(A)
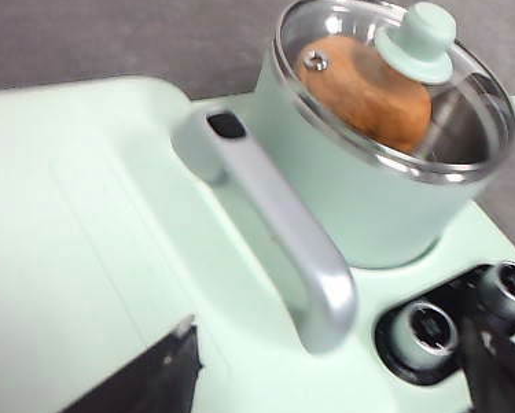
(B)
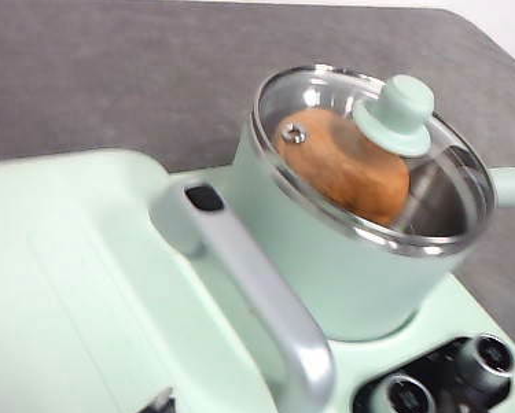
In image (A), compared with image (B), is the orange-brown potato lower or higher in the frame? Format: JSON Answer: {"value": "higher"}
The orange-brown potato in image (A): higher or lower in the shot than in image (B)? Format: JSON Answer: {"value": "higher"}
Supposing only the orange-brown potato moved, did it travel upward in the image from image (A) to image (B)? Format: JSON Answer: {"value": "no"}
